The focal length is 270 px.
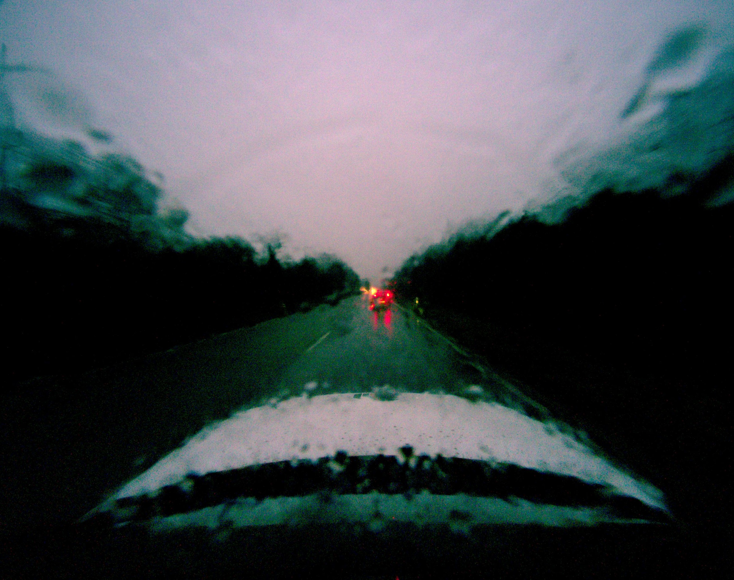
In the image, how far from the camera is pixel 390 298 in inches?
944

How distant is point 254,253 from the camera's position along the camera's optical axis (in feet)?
82.1

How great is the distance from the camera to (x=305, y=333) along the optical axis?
965cm

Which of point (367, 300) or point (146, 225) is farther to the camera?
point (367, 300)

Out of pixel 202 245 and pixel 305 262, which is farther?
pixel 305 262

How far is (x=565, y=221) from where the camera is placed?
968 centimetres

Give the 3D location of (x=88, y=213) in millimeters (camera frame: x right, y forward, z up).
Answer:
(-12240, 11845, 3205)

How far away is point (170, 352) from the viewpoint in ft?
24.1

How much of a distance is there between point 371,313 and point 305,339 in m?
15.2

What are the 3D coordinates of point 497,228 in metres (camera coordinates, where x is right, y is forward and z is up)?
(10.40, 22.81, 4.89)

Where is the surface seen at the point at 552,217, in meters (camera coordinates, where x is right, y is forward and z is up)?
(6.54, 9.96, 2.53)

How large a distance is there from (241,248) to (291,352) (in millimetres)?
16609

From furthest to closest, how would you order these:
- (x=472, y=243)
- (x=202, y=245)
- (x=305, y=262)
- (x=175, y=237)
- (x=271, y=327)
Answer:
(x=305, y=262) → (x=472, y=243) → (x=202, y=245) → (x=175, y=237) → (x=271, y=327)

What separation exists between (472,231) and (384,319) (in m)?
10.4

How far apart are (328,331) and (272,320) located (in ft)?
19.7

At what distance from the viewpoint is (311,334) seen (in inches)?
378

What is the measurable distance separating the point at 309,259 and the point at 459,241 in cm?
2591

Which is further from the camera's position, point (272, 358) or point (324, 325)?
point (324, 325)

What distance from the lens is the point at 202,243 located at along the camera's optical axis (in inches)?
696

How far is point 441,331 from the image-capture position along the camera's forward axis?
32.3 feet

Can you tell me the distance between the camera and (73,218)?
37.7 ft

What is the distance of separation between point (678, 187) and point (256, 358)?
10.3 meters

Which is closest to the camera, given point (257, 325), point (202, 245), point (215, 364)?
point (215, 364)
